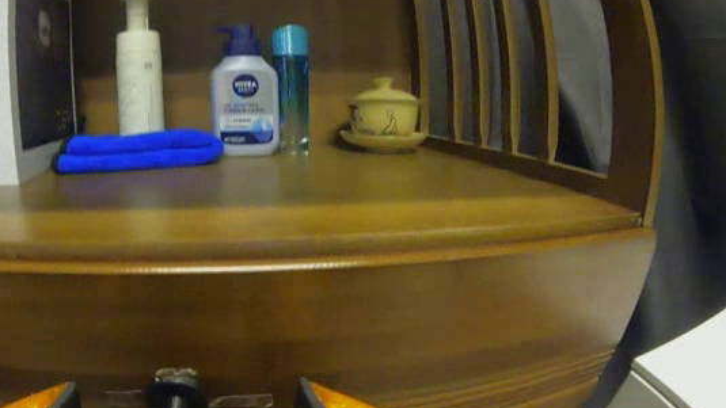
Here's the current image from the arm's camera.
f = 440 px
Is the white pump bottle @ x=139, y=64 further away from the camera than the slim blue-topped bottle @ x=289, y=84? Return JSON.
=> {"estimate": false}
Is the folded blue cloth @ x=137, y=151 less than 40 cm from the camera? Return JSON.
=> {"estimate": true}
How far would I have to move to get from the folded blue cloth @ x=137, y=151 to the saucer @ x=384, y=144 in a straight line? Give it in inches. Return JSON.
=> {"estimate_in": 9}
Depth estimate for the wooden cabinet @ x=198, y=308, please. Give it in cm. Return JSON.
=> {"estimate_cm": 15}
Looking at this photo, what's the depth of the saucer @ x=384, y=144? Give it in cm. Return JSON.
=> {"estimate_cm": 42}
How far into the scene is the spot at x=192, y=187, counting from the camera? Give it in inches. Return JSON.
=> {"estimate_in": 10}
